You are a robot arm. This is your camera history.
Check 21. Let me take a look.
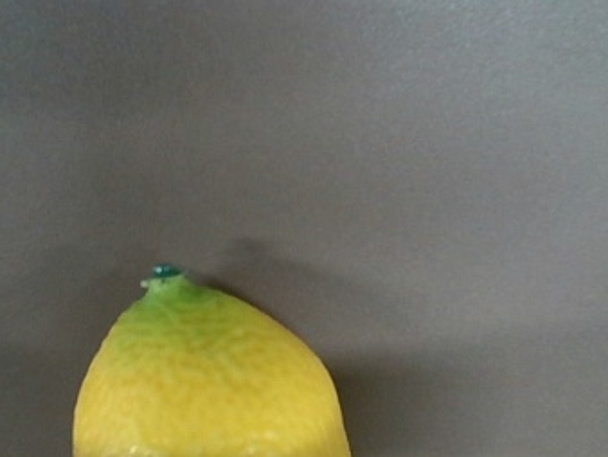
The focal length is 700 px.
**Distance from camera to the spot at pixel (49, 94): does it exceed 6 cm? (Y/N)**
Y.

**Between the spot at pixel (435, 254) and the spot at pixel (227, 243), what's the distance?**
Approx. 4.8 cm.

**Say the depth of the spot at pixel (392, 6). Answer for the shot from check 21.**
Approx. 14.4 cm.

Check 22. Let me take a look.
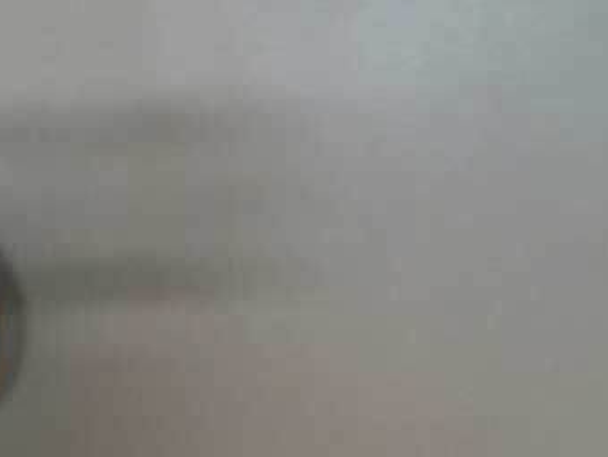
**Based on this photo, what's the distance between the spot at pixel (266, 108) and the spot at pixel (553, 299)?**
Approx. 24.0 cm.

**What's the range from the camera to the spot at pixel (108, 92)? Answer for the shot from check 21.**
Approx. 14.7 cm.

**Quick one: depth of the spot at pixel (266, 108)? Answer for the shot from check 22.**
Approx. 46.9 cm.

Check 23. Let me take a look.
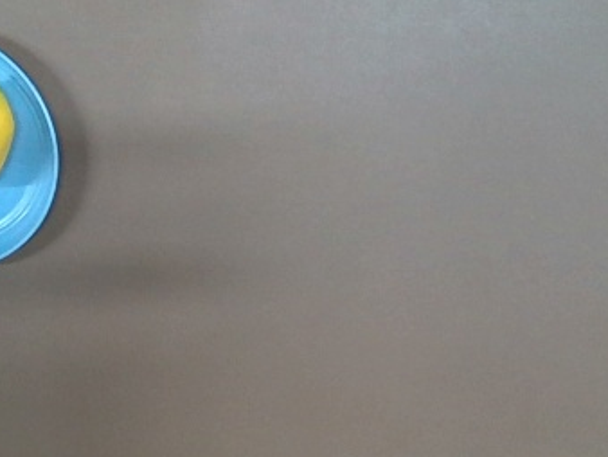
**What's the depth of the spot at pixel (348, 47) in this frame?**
Approx. 55.9 cm.

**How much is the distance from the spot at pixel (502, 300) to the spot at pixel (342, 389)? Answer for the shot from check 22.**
Approx. 13.0 cm.

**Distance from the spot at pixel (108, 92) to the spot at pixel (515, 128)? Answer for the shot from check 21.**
Approx. 8.7 cm.

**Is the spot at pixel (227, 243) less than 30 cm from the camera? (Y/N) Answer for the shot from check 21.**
Y.

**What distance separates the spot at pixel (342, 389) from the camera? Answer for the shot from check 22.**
Approx. 51.1 cm.

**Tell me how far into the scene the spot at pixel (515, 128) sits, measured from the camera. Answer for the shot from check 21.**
Approx. 15.3 cm.

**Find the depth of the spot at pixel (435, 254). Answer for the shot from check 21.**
Approx. 16.2 cm.

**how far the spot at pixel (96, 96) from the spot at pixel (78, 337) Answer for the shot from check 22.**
Approx. 17.4 cm.

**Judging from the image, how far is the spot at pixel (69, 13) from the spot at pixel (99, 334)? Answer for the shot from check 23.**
Approx. 27.3 cm.

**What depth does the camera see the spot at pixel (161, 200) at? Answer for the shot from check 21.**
Approx. 15.6 cm.

